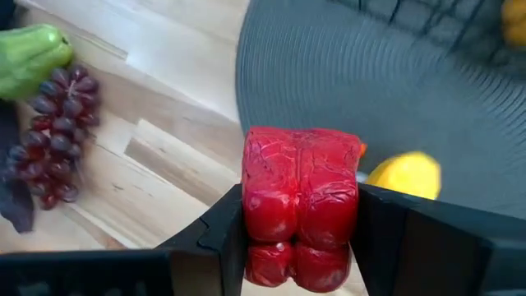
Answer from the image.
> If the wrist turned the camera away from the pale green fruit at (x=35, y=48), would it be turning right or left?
right
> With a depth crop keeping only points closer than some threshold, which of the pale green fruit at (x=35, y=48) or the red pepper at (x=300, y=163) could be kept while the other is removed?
the red pepper
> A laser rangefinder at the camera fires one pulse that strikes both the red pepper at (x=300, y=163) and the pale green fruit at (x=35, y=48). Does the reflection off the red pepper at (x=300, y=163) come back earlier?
yes
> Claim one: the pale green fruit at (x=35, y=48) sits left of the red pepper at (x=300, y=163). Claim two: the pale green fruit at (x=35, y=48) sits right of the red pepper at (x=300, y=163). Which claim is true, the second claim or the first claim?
the first claim
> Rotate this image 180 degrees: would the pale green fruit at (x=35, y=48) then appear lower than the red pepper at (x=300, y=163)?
yes
